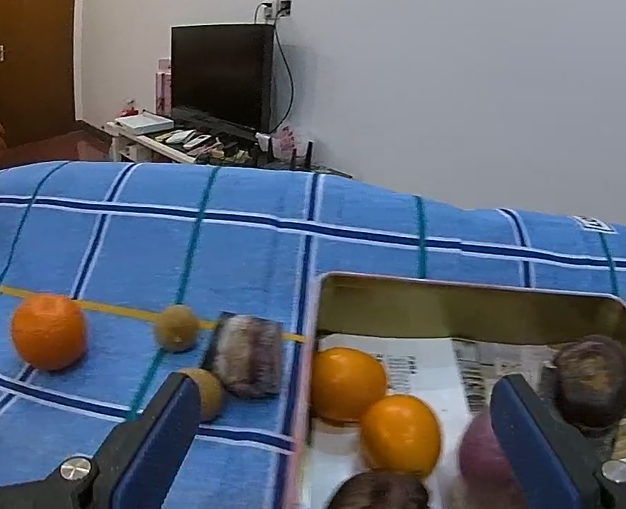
The camera is separated from point 524,113 by forty-three inches.
A straight line from point 192,413 to point 524,113 would be fifty inches long.
In camera coordinates, point 192,413 has a depth of four inches.
Relative to the camera, point 203,219 sits at a depth of twelve inches.
The camera sees point 209,421 at a depth of eight inches.
A string stretched from point 209,421 to point 280,58 would measure sixty-nine inches.
In the comparison between point 210,100 and point 319,387, the closer to the camera is point 319,387.
